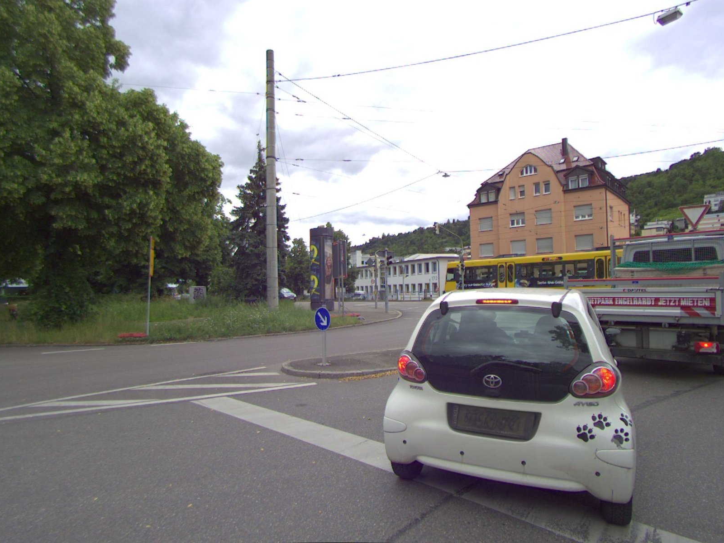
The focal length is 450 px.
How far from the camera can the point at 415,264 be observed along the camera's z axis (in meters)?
77.3

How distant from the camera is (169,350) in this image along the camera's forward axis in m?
11.0

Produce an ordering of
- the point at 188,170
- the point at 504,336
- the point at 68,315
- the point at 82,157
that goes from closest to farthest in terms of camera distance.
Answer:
the point at 504,336
the point at 82,157
the point at 68,315
the point at 188,170

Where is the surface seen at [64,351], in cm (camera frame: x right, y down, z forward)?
(-761, 195, 1101)

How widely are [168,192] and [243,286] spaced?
1380 cm

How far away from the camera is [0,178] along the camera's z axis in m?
13.1

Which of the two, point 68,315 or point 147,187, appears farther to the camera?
point 68,315

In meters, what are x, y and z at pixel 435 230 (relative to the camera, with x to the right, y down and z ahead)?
(5.81, -3.10, 35.56)

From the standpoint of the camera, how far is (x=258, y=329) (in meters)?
16.2

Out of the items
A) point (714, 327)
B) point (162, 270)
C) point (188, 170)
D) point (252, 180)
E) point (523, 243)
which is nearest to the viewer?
point (714, 327)

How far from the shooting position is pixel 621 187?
193ft

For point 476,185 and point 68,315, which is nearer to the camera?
point 68,315

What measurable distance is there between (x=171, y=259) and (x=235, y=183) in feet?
27.8

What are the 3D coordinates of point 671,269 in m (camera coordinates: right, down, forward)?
(5.65, -0.04, 8.44)

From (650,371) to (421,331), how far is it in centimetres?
575

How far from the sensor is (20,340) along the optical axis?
14.2 m

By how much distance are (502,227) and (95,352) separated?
167 ft

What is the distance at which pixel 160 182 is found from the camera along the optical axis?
15.6m

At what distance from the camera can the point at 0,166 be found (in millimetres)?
13280

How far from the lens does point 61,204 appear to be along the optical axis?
1404cm

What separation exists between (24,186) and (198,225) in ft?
20.9

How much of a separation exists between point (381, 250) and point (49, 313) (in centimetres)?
1571

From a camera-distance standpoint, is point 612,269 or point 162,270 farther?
point 162,270
